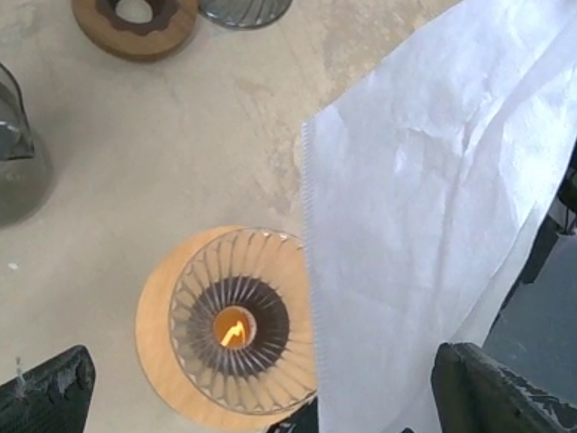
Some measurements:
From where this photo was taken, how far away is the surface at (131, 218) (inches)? I'd say 20.1 inches.
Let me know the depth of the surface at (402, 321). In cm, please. About 15.4 centimetres from the camera.
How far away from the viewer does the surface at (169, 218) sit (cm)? The surface at (169, 218) sits about 51.9 centimetres away.
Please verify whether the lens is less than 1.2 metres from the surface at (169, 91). Yes.
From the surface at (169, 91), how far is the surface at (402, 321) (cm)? approx 43.0 centimetres
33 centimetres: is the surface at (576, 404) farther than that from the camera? Yes.
